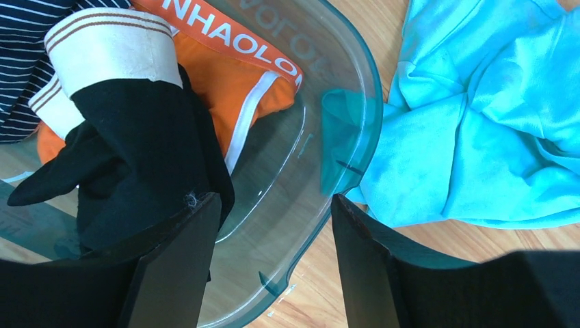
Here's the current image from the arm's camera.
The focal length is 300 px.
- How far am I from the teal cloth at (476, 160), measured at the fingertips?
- roughly 20.6 cm
